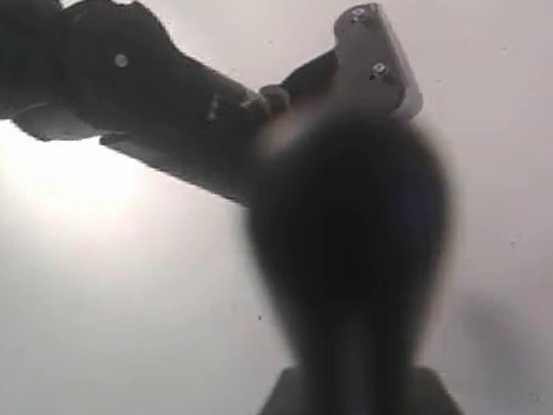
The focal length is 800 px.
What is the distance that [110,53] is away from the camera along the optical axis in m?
0.358

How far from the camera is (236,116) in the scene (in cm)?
40.2

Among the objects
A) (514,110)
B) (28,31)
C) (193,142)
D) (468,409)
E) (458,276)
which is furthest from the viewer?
(514,110)

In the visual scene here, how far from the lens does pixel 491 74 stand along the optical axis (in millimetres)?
671

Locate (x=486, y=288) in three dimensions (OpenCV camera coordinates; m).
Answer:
(0.133, 0.051, 0.502)

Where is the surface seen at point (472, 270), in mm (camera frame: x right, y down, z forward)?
(127, 41, 517)

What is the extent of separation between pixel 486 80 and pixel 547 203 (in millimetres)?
165

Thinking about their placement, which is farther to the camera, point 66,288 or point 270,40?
point 270,40

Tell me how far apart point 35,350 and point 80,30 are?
1.041 feet

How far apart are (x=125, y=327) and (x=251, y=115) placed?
0.239m

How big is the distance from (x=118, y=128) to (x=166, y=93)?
0.026 m

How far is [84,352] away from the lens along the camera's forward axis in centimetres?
58.0

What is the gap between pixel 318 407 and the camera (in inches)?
4.03

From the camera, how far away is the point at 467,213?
558 mm

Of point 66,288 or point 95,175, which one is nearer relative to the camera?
point 66,288

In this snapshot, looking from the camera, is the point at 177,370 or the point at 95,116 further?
the point at 177,370

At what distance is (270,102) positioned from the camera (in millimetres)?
430

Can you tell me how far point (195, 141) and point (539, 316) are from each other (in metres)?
0.233

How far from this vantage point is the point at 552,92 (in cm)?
62.8

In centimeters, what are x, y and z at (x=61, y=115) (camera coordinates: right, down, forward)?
(-9.3, -4.0, 36.2)

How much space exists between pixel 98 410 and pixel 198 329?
8.2 centimetres

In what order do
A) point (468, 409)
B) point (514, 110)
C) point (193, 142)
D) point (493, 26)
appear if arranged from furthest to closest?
point (493, 26) → point (514, 110) → point (468, 409) → point (193, 142)

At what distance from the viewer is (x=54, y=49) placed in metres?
0.348
